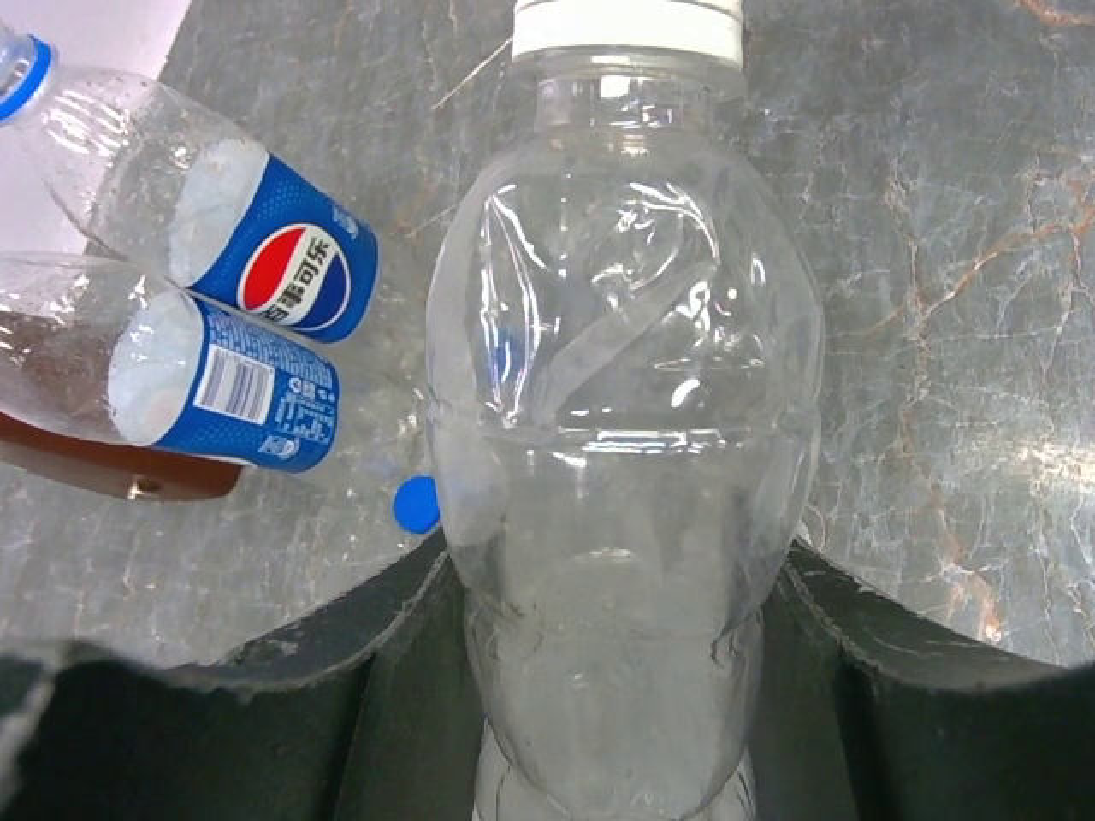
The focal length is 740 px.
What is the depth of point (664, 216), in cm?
8.8
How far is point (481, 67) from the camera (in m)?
0.461
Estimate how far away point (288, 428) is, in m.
0.319
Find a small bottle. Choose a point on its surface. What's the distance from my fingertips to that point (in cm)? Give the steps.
Where the fingertips would meet: at (618, 505), depth ≈ 14.9 cm
Small bottle: at (84, 346), depth ≈ 24.8 cm
Ahead = object depth − fingertip depth = 24.8 − 14.9 = 9.9 cm
Right of the fingertips ≈ -18.2 cm
Down from the fingertips ≈ -4.1 cm
Total distance = √(ahead² + right² + down²) = √(9.9² + (-18.2)² + (-4.1)²) = 21.1 cm
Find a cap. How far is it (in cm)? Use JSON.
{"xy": [416, 500], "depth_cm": 38.3}
